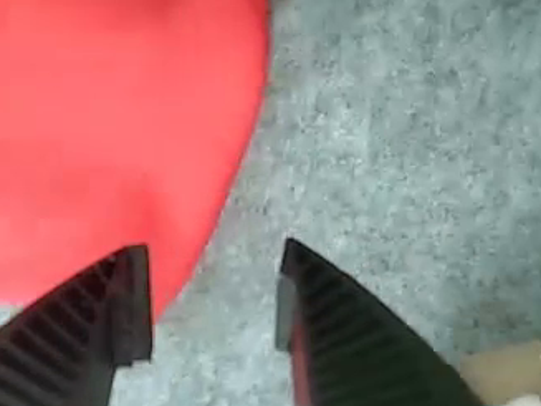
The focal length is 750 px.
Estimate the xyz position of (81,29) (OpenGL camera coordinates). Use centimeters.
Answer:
(-3.7, 3.5, -14.4)

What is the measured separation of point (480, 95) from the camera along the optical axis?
0.186m

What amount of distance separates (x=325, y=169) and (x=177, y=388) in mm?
80

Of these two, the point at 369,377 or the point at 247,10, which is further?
the point at 247,10

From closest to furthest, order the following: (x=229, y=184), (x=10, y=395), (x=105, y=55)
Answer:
(x=10, y=395)
(x=105, y=55)
(x=229, y=184)

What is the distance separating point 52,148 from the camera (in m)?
0.157

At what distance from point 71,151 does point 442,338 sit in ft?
0.393

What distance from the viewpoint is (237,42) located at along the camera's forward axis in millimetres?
155

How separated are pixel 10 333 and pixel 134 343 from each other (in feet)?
0.078

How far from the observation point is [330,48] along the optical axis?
0.174 meters

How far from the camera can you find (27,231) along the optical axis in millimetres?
165

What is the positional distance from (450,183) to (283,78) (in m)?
0.053

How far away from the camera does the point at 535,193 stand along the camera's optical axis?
202 mm

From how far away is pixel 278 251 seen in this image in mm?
198

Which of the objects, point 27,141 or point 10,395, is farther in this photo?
point 27,141

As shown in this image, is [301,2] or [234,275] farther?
[234,275]

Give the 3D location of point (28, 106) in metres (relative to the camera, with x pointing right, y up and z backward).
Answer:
(-0.050, 0.020, -0.150)

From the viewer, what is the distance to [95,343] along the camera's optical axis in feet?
0.357

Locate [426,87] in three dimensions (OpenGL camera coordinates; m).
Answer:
(0.037, 0.028, -0.182)

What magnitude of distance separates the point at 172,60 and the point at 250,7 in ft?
0.064

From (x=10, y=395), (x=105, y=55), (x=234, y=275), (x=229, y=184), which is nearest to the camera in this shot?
(x=10, y=395)

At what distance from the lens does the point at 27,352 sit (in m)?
0.103
